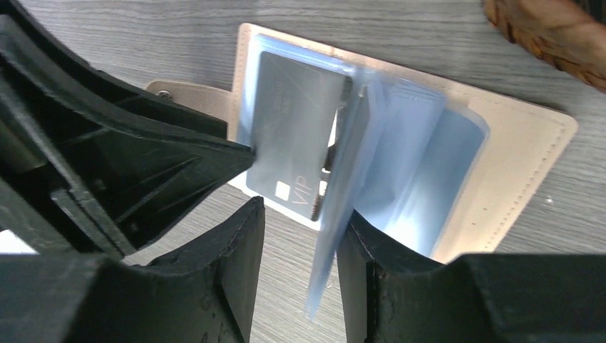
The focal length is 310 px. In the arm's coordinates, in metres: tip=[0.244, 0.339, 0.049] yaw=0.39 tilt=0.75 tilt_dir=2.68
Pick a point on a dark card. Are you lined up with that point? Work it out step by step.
Dark card: pixel (299, 96)
Spot straight below the gripper: (319, 192)
Gap right in the picture: about -0.011 m
Gap up in the picture: about 0.050 m
Picture right, in the arm's axes = (cos(yaw), sin(yaw)) = (cos(0.39), sin(0.39)) = (0.925, 0.380)
Picture up, in the arm's axes = (-sin(yaw), cos(yaw)) = (-0.380, 0.925)
Move = gap right * picture right + gap up * picture up = -0.011 * (0.925, 0.380) + 0.050 * (-0.380, 0.925) = (-0.029, 0.042) m
Goal = tip + move = (0.244, 0.339) + (-0.029, 0.042) = (0.215, 0.381) m
Distance to move = sqrt((-0.029)^2 + 0.042^2) = 0.051 m
Lined up (within 0.02 m)? 0.051 >= 0.02, so no
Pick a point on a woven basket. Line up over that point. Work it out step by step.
Woven basket: pixel (556, 26)
Spot straight below the gripper: (319, 192)
Gap right in the picture: about 0.080 m
Gap up in the picture: about 0.071 m
Picture right, in the arm's axes = (cos(yaw), sin(yaw)) = (cos(0.39), sin(0.39)) = (0.925, 0.380)
Picture up, in the arm's axes = (-sin(yaw), cos(yaw)) = (-0.380, 0.925)
Move = gap right * picture right + gap up * picture up = 0.080 * (0.925, 0.380) + 0.071 * (-0.380, 0.925) = (0.047, 0.096) m
Goal = tip + move = (0.244, 0.339) + (0.047, 0.096) = (0.291, 0.435) m
Distance to move = sqrt(0.047^2 + 0.096^2) = 0.107 m
Lined up to begin with (within 0.02 m)? 0.107 >= 0.02, so no
